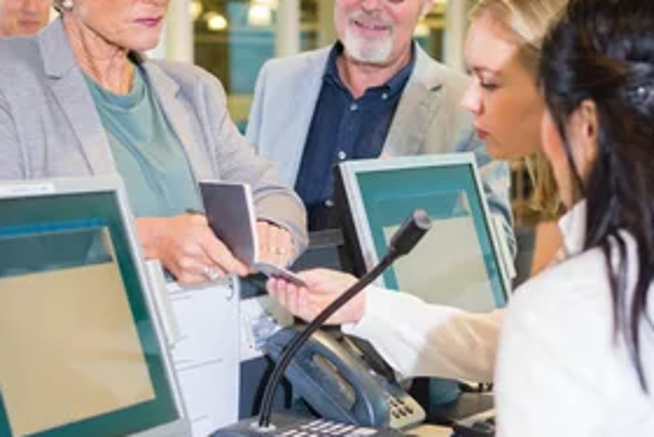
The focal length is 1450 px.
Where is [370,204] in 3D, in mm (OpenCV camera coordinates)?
(68, -22, 2287)

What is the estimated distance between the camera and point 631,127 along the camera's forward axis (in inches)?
53.8

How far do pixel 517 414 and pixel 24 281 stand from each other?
606mm

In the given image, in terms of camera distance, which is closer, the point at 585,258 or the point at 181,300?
the point at 585,258

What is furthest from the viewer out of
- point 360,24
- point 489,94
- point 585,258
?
point 360,24

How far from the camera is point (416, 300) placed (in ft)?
7.01

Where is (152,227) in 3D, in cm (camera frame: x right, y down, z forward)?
(-25, 1, 211)

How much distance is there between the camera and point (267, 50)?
9844 mm

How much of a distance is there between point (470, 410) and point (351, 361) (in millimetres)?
305

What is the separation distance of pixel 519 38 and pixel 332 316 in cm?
48

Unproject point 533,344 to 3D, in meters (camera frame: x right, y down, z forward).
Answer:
(0.19, 0.11, 1.31)

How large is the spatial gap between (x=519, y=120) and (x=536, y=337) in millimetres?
816

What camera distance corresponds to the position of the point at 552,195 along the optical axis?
2010mm

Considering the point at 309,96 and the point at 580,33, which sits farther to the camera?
the point at 309,96

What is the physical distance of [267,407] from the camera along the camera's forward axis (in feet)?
6.78

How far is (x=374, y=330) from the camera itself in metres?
2.11

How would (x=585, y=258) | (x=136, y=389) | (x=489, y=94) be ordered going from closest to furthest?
(x=585, y=258), (x=136, y=389), (x=489, y=94)

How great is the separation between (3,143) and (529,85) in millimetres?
809

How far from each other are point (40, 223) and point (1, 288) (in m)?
0.11

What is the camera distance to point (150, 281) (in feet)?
5.96

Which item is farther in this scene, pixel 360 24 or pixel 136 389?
pixel 360 24

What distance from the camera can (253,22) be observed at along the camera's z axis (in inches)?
386

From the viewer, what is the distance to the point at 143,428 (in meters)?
1.75
